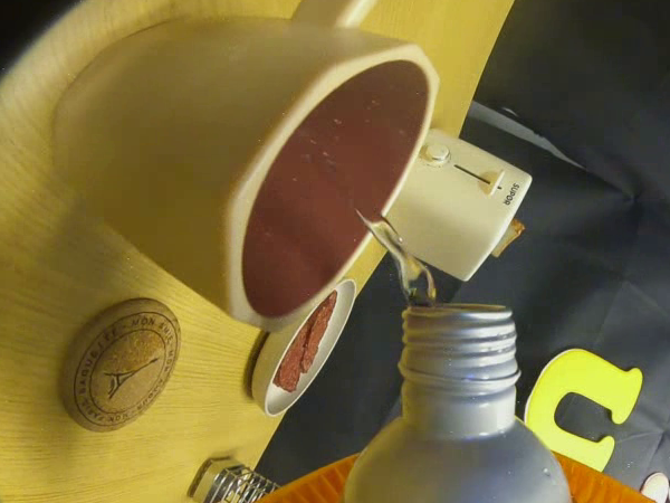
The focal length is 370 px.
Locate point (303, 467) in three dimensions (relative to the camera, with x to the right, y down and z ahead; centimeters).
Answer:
(-9.4, 45.5, 58.6)

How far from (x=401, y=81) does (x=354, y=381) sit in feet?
2.140

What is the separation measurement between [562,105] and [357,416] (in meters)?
0.922

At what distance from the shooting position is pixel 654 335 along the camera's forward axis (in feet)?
2.100

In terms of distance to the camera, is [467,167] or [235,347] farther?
[467,167]

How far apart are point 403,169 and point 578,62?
818 millimetres

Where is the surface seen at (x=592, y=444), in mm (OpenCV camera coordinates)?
(545, 486, 549)

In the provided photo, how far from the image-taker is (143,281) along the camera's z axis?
0.159 m

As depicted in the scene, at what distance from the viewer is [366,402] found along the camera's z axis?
628 mm

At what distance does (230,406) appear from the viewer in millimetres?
312

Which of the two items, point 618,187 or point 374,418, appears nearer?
point 374,418

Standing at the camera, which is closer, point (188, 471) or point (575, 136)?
point (188, 471)

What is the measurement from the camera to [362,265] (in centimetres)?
57.3

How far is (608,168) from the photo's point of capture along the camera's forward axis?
748 millimetres

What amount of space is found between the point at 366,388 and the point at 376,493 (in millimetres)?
611

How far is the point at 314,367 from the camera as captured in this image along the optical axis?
0.419 meters

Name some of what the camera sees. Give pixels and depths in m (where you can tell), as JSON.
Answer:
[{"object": "cup", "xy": [198, 152], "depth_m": 0.051}, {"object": "coaster", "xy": [120, 364]}]

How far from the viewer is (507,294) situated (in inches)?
27.57
